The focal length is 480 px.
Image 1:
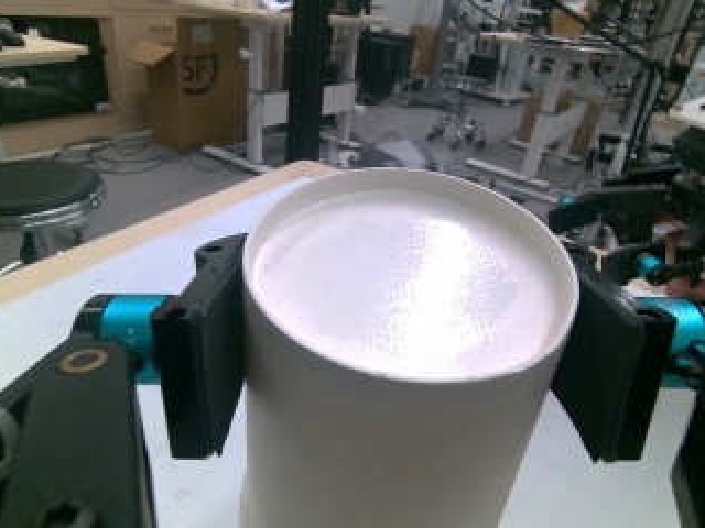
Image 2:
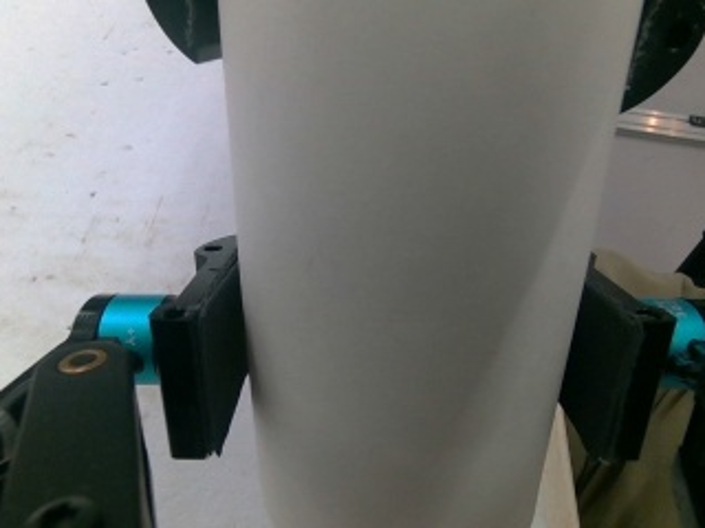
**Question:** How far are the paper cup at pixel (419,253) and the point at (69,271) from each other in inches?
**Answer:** 7.5 inches

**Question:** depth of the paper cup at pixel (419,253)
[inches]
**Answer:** 2.4 inches

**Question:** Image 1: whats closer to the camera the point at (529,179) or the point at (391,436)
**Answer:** the point at (391,436)

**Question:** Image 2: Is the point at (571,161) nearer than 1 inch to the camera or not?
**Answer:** no

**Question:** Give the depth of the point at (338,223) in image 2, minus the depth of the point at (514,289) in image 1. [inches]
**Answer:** -1.0 inches

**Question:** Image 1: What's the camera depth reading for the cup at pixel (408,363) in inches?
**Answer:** 2.9 inches

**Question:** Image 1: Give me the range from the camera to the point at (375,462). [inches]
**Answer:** 3.0 inches

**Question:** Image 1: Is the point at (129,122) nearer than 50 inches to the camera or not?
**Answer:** no

